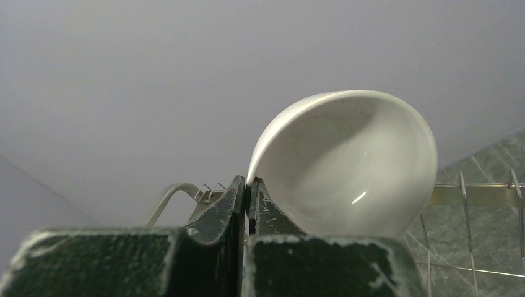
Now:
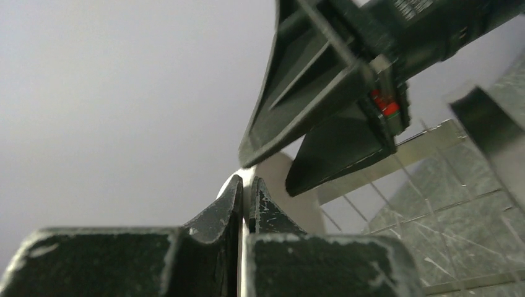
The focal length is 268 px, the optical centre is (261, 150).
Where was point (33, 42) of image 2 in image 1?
out of view
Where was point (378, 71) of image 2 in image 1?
moved
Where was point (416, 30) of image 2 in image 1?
moved
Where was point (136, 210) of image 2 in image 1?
[139, 130]
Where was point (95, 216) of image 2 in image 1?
[95, 124]
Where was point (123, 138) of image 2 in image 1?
[144, 51]
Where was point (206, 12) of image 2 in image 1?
out of view
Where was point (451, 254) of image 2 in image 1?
[426, 269]
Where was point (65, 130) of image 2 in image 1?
[81, 19]
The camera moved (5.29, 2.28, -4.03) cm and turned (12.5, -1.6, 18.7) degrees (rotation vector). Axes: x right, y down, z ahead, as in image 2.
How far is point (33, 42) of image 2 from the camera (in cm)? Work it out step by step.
Match in image 1: out of view, so can't triangulate
Depth by eye: about 43.2 cm
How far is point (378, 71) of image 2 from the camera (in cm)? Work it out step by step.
Match in image 1: it moved, so can't triangulate
Depth by eye: about 13.1 cm
